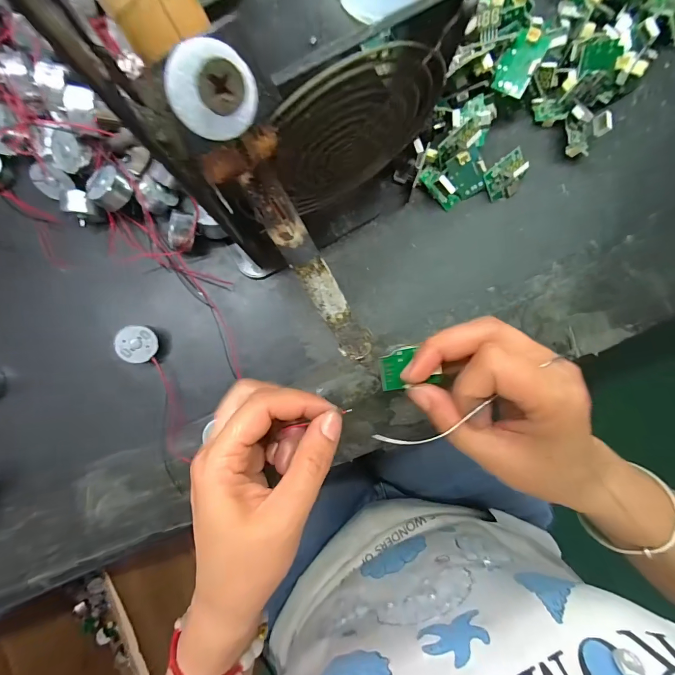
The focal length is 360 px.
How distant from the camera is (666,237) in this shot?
0.835 ft

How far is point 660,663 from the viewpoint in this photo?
0.514 feet

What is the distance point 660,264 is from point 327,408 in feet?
0.83

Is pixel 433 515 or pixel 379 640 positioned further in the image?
pixel 433 515

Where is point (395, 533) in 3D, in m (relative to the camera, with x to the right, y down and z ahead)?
(0.056, 0.189, 0.347)

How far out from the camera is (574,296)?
251mm

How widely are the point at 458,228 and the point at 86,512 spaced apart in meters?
0.32

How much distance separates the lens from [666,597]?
260 millimetres

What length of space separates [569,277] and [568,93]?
0.382ft

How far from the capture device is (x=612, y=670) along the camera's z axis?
158mm

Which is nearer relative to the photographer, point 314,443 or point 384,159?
point 314,443

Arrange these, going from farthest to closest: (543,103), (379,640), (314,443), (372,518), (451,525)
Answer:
(372,518) → (451,525) → (543,103) → (379,640) → (314,443)

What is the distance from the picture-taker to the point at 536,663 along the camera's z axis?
170 mm

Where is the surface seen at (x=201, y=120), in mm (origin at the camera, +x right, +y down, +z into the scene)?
(-33, -52, 86)

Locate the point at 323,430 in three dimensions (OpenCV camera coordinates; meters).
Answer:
(-0.007, 0.047, 0.183)

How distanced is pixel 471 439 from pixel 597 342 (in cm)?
13.7

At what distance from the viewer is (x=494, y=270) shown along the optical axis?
252 mm

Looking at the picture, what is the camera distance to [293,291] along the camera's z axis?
24.5 centimetres

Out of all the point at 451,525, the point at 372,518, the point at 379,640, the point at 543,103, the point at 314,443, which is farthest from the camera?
the point at 372,518

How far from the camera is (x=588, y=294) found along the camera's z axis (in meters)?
0.25

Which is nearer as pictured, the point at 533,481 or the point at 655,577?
the point at 533,481

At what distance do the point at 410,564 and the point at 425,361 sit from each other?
19.2 cm

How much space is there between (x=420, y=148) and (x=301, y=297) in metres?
0.12
